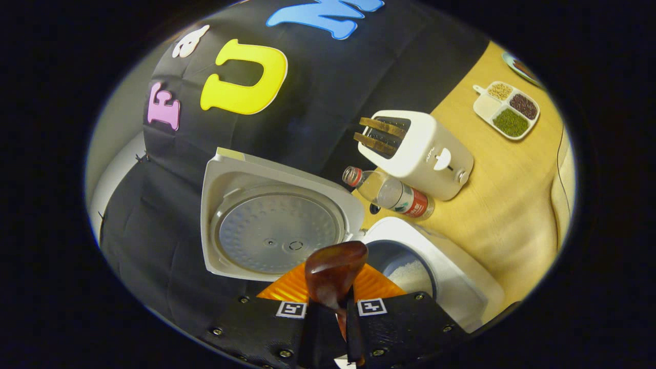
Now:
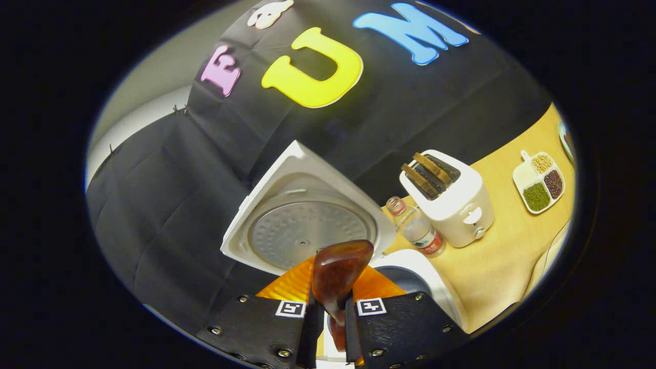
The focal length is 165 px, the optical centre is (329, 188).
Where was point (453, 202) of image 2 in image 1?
[415, 154]
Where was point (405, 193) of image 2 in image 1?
[377, 165]
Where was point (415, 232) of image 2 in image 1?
[389, 197]
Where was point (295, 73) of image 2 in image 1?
[227, 86]
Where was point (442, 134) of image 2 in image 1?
[390, 95]
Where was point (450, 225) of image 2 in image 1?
[424, 178]
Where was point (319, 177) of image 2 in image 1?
[247, 170]
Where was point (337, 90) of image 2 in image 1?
[271, 89]
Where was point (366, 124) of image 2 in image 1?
[309, 111]
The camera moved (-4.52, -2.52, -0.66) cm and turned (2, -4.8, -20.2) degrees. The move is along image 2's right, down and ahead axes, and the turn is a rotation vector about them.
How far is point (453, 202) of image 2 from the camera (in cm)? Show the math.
Match in image 1: (415, 154)
Lens distortion: too large to triangulate
Depth by eye: about 20.6 cm
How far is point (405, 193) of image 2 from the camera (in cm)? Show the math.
Match in image 1: (377, 165)
Lens distortion: small
Without the rotation = (377, 165) rotated by (-2, 4.8, 20.2) degrees = (396, 191)
Disparity in x = 396 - 405 = -9 px, too small to triangulate
Depth by eye: about 60.1 cm
